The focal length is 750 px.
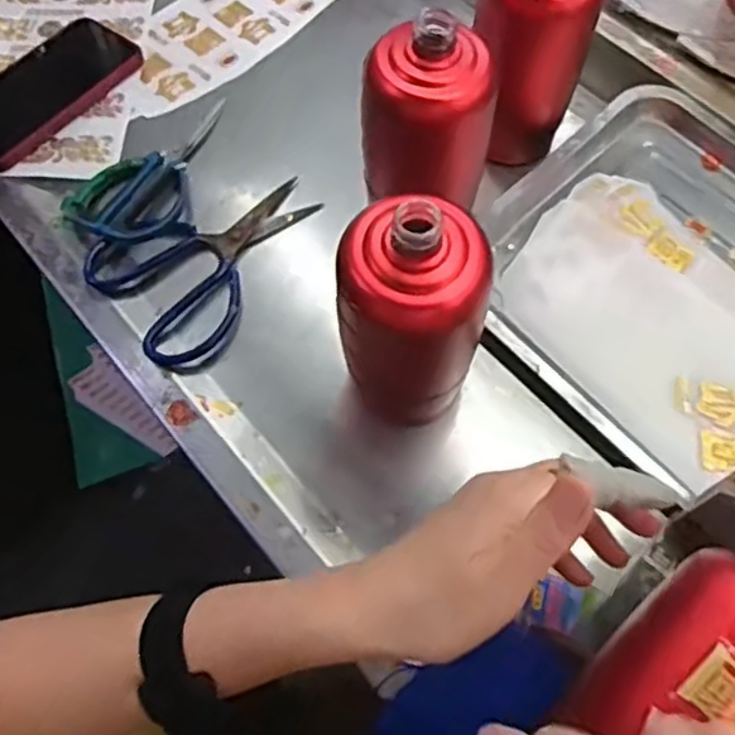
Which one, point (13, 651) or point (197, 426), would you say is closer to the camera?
point (13, 651)

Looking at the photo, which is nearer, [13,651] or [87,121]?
[13,651]

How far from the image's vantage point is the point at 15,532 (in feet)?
4.70

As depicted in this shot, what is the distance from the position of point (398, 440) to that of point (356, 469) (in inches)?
1.34

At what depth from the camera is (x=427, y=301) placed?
0.38 meters

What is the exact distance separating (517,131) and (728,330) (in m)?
0.21

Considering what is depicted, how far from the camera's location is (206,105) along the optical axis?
0.63m

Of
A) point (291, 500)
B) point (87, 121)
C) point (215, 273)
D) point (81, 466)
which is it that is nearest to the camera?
point (291, 500)

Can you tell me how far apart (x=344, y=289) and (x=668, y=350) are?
0.26 m

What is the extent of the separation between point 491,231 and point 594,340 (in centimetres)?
10.9

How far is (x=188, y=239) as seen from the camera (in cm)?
56.8

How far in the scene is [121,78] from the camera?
641 millimetres

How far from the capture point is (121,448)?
78.0 cm

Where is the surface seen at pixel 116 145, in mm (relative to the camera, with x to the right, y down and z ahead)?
(-209, -186, 616)

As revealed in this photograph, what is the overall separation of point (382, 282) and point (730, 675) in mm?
228

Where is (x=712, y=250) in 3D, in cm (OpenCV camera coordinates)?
(25.7, -8.7, 54.9)

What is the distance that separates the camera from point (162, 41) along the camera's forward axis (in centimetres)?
66.3

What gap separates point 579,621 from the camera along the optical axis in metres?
0.46

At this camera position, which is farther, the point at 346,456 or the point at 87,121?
the point at 87,121

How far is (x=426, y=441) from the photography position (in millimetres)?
515

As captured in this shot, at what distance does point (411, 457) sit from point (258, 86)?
13.91 inches

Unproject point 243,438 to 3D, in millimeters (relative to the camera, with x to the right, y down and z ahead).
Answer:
(-82, 46, 512)

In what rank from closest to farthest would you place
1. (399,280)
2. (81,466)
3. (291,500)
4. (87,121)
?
(399,280), (291,500), (87,121), (81,466)
